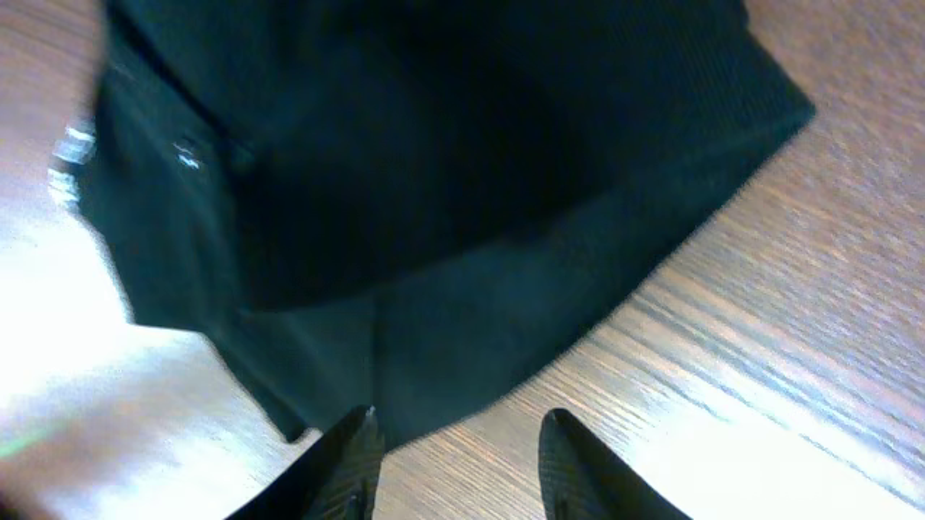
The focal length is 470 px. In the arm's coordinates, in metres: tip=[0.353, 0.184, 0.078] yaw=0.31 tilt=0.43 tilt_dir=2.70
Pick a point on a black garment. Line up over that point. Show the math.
Black garment: at (393, 181)
Going straight down, the gripper lands at: (529, 326)
Gap right in the image ≈ -0.046 m
Gap up in the image ≈ 0.052 m
Image right, in the arm's axes = (cos(yaw), sin(yaw)) = (cos(0.31), sin(0.31)) = (0.952, 0.305)
Image up, in the arm's axes = (-sin(yaw), cos(yaw)) = (-0.305, 0.952)
Move = gap right × image right + gap up × image up = -0.046 × (0.952, 0.305) + 0.052 × (-0.305, 0.952) = (-0.060, 0.035) m
New position = tip + move = (0.353, 0.184) + (-0.060, 0.035) = (0.293, 0.219) m
Length of the move = √((-0.060)² + 0.035²) = 0.069 m
Already lined up (within 0.02 m)? 0.069 ≥ 0.02, so no
